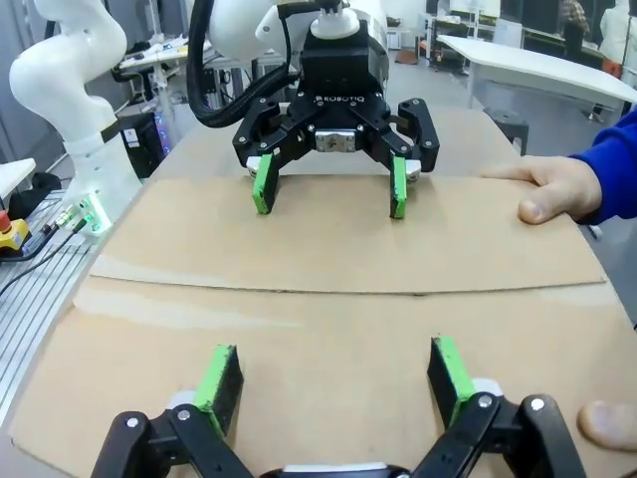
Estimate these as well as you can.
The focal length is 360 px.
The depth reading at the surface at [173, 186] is 28 cm.
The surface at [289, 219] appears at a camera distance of 24 cm.
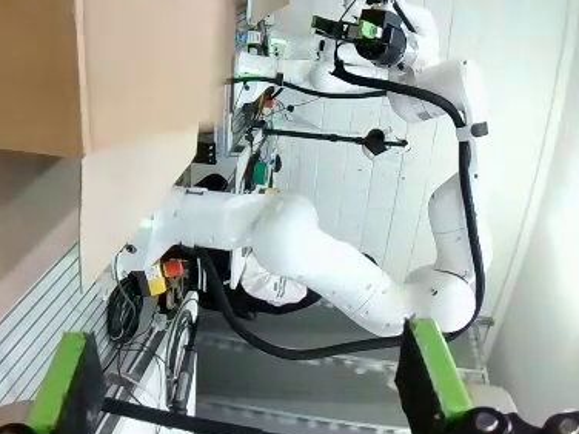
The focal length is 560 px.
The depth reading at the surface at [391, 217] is 368 cm.
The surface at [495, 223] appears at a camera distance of 345 cm.
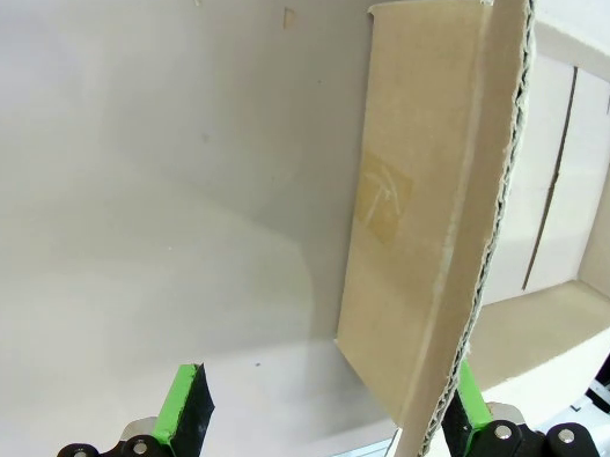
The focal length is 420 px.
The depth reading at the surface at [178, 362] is 29 cm.
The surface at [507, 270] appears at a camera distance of 38 cm.
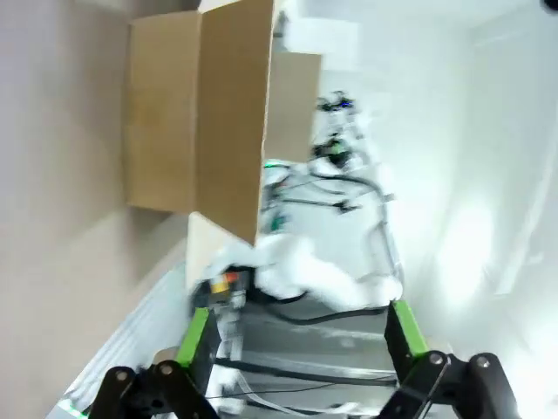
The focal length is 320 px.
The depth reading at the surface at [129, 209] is 41 cm.
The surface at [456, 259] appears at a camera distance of 267 cm.
